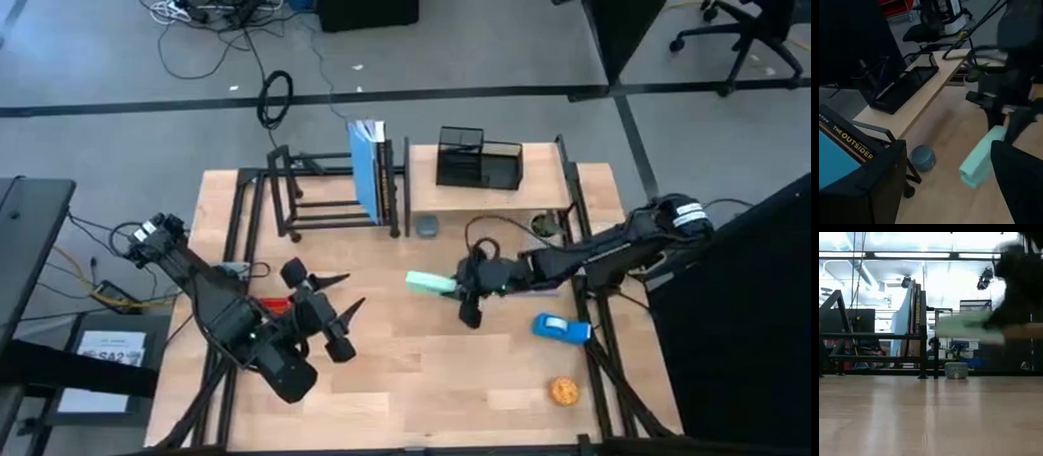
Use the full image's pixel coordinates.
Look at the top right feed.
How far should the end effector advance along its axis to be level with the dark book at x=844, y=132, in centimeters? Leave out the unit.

24.2

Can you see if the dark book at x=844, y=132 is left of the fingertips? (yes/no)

yes

